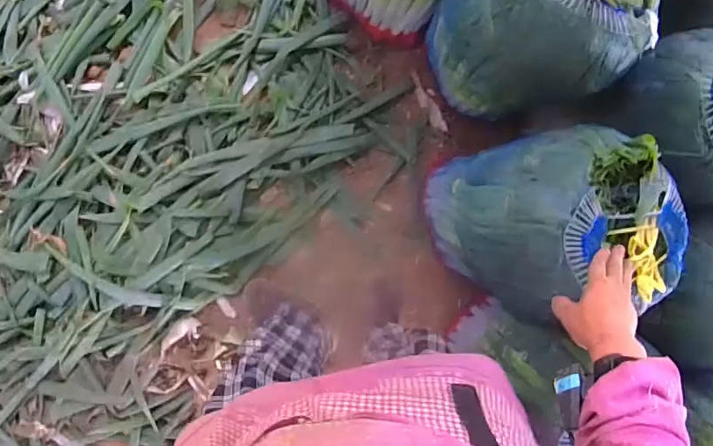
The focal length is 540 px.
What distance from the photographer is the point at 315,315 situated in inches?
47.19

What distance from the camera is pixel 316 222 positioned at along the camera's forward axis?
49.34 inches

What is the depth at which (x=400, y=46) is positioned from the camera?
48.40 inches

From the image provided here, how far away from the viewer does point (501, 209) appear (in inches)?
27.05

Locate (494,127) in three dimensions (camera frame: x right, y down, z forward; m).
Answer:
(0.314, -0.214, 1.192)

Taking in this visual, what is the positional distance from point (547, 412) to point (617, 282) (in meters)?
0.213

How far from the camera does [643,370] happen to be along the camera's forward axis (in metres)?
0.419

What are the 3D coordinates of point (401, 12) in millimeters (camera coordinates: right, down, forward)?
(101, -447, 1092)

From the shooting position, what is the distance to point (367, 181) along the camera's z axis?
1.277 m

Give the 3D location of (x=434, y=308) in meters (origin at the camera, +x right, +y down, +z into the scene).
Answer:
(0.188, 0.207, 1.288)

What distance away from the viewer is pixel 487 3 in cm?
66.0

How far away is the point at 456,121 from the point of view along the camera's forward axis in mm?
1254

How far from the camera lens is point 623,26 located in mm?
586
